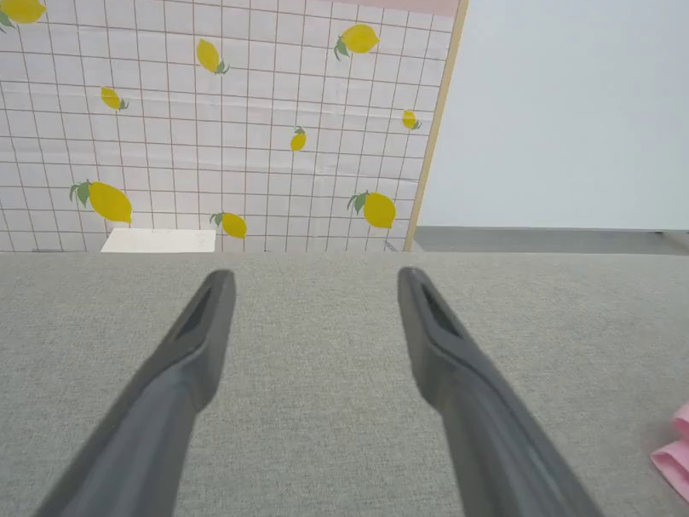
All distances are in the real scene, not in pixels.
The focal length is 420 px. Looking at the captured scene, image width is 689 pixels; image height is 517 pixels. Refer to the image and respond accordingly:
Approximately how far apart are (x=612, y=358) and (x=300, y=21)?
638 millimetres

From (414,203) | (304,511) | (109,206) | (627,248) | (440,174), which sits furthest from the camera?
(627,248)

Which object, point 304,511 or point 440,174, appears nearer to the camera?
point 304,511

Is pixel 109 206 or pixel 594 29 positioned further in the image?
pixel 594 29

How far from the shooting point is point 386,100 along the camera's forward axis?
0.777 m

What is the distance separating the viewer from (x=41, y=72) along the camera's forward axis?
0.618 m

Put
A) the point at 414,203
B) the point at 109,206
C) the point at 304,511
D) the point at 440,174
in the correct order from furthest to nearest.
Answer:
the point at 440,174, the point at 414,203, the point at 109,206, the point at 304,511

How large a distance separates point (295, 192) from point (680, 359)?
24.81 inches

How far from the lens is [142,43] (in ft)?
2.086

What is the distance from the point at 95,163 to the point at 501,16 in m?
0.862

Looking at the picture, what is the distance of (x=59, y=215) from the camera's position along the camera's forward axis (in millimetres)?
738

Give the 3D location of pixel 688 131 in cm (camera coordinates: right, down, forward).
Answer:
(89.4, -33.2, 116.1)

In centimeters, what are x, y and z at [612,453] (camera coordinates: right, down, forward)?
(16.0, 11.7, 26.7)

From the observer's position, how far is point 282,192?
0.820 m

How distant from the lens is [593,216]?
1232 mm

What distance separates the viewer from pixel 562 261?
49.0cm

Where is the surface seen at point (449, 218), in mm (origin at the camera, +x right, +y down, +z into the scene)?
(266, -105, 1123)

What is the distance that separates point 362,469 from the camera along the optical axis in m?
0.216

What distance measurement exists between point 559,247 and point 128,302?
1174 millimetres

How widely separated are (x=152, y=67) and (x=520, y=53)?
2.519ft

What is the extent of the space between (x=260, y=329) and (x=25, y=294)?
0.604 feet

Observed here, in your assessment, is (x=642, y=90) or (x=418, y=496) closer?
(x=418, y=496)

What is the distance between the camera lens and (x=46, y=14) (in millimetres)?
582
